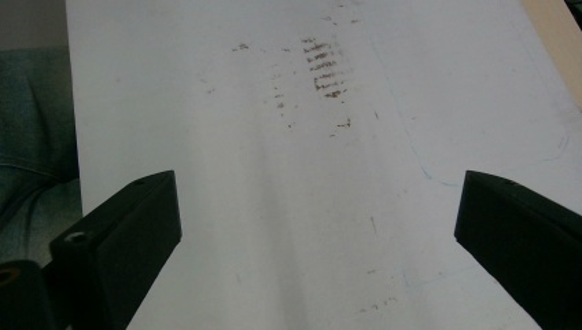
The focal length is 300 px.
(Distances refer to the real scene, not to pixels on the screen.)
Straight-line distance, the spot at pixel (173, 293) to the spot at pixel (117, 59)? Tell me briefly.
They're about 22.1 centimeters apart.
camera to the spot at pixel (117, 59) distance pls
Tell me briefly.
Somewhere near 28.4 centimeters.
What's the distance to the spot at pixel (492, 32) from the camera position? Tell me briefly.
Around 34.0 centimeters.
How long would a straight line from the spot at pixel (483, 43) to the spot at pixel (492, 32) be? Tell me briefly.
Estimated: 2.1 centimeters.
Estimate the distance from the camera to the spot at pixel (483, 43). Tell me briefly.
33.4 centimeters.
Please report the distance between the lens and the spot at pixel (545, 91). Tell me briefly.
It's about 32.5 centimeters away.
